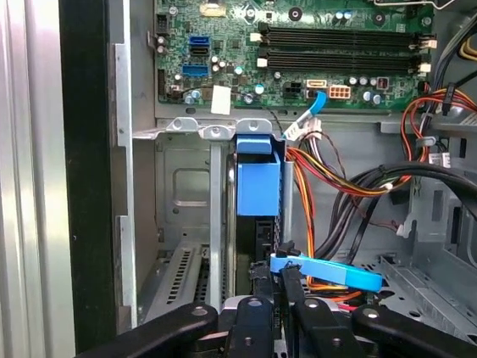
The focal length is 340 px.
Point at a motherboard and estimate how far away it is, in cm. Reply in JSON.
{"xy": [277, 26], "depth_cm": 28.9}
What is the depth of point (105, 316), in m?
0.15
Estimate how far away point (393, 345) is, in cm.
9.6
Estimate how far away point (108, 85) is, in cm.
14.2
